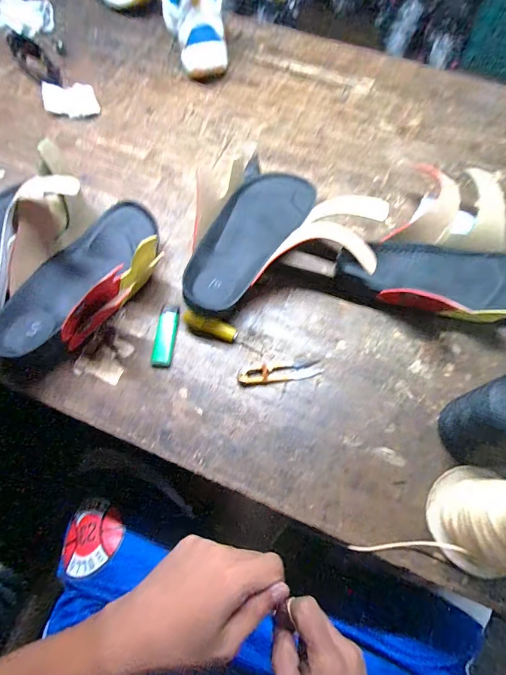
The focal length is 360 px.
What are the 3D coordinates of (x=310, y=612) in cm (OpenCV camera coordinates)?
(4.7, 22.6, 29.9)

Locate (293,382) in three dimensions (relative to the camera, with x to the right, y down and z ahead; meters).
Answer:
(0.050, 0.055, 0.446)

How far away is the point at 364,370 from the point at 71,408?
35.3 centimetres

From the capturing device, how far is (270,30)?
74.8 cm

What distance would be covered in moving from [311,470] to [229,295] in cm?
22.6

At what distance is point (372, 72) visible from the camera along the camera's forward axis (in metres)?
0.706

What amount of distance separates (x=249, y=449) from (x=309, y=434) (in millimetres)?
72

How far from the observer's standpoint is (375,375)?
0.454 metres

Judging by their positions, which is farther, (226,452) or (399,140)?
(399,140)

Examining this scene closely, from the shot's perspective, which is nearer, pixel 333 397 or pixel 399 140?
pixel 333 397

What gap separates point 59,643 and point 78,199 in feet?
1.489

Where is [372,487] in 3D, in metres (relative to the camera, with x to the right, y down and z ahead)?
(0.131, 0.165, 0.400)

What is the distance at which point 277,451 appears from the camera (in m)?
0.412

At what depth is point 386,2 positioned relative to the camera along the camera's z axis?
1.772 metres

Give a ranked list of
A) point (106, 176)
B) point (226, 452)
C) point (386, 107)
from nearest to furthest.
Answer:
point (226, 452) → point (106, 176) → point (386, 107)

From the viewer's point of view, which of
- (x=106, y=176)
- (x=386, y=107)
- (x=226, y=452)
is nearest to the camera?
(x=226, y=452)

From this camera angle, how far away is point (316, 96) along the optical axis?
0.665 meters

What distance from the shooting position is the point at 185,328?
0.472 m

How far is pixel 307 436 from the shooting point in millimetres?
420

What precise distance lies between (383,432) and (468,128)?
0.578 meters

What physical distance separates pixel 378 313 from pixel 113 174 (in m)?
0.460

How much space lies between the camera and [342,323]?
48.4 centimetres
